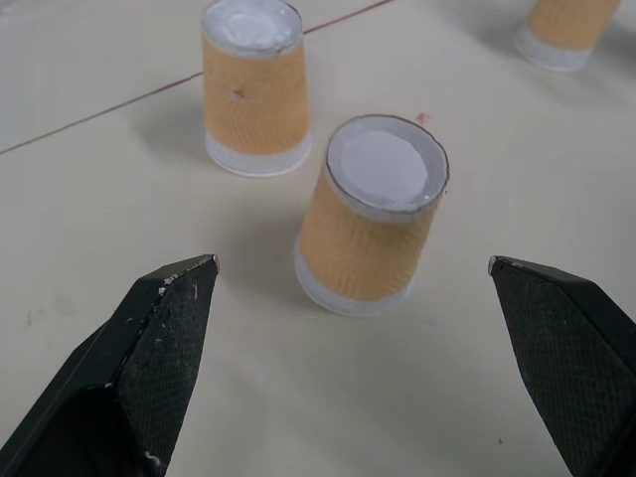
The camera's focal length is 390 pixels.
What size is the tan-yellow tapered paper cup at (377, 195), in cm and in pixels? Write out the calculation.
Real span ≈ 10.6 cm
Endpoints: (338, 313), (402, 120)
Span in the image = √((402 - 338)² + (313 - 120)²) = 203 px
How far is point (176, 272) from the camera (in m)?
0.080
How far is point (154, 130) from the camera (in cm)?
27.7
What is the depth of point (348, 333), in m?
0.215
